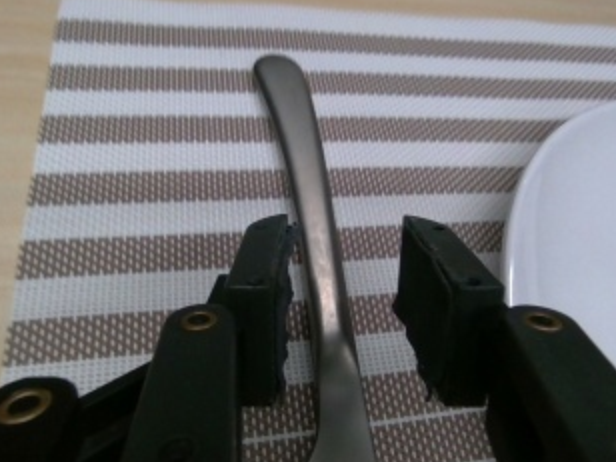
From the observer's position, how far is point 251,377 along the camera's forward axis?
7.6cm

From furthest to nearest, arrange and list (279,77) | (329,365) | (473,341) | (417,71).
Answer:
1. (417,71)
2. (279,77)
3. (329,365)
4. (473,341)

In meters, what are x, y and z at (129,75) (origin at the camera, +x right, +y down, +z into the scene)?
(-0.063, -0.055, 0.153)

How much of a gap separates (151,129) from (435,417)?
0.403 ft

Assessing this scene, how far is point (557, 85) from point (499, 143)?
5.1cm

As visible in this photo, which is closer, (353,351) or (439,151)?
(353,351)

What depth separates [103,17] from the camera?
0.164m

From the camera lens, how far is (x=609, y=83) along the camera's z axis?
19.2 cm

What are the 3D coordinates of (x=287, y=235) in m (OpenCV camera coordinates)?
(-0.005, 0.001, 0.097)

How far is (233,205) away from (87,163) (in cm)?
4.7

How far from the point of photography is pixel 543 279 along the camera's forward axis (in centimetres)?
12.5

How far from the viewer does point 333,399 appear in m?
0.110

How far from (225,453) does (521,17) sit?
0.230 m

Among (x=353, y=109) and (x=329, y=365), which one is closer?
(x=329, y=365)

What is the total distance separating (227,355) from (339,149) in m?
0.103

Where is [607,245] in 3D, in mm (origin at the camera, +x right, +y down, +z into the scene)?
(99, 5, 142)

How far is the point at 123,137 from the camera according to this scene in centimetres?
14.0

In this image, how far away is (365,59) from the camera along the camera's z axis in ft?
0.574

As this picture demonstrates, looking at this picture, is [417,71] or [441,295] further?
[417,71]

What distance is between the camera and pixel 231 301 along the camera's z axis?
74 mm

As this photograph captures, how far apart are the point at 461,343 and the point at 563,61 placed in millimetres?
178

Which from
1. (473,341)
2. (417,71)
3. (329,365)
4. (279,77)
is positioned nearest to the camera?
(473,341)

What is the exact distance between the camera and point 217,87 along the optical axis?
0.156m
